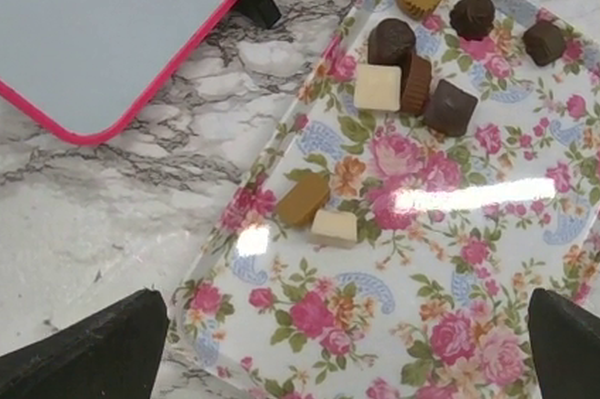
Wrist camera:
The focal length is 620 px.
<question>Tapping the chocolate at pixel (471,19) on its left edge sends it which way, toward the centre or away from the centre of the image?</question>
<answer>away from the centre</answer>
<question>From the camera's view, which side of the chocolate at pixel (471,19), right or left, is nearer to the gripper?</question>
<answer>left</answer>
